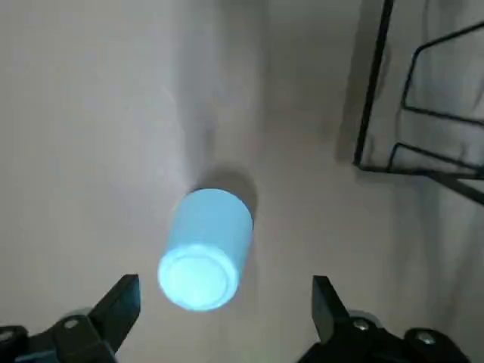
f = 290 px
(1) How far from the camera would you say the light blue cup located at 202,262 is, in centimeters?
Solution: 18.5 centimeters
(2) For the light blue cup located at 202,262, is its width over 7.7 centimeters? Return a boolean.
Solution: false
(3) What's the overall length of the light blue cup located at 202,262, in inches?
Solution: 3.8 inches
